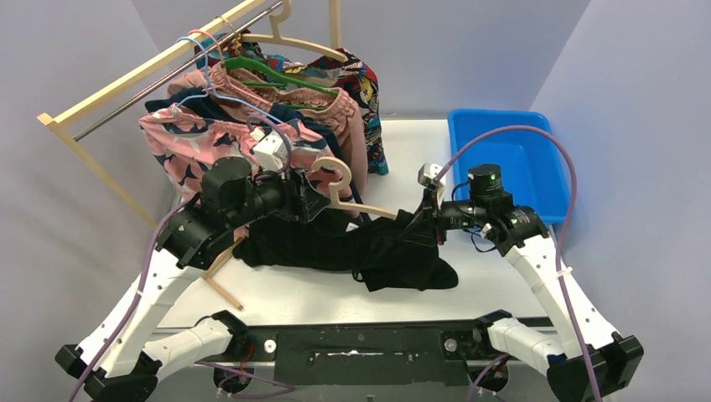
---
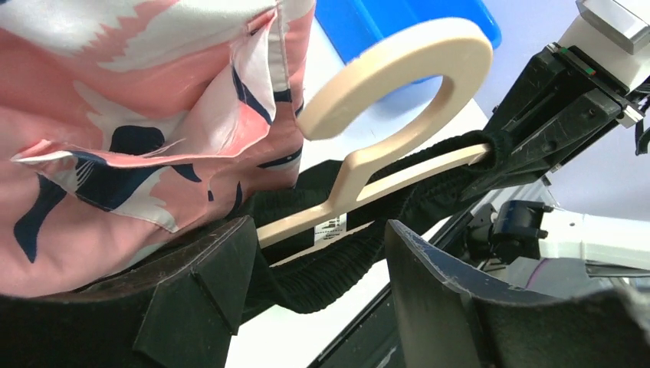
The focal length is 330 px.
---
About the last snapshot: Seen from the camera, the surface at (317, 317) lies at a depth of 475 millimetres.
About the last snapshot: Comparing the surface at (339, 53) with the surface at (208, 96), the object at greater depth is the surface at (339, 53).
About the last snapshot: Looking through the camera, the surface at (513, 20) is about 646 millimetres away.
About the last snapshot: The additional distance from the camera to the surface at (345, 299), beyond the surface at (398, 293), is 384 millimetres.
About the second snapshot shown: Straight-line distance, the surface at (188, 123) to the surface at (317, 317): 405 millimetres.
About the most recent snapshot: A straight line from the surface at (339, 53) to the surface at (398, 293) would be 588 millimetres long.
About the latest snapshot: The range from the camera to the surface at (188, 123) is 133 millimetres.
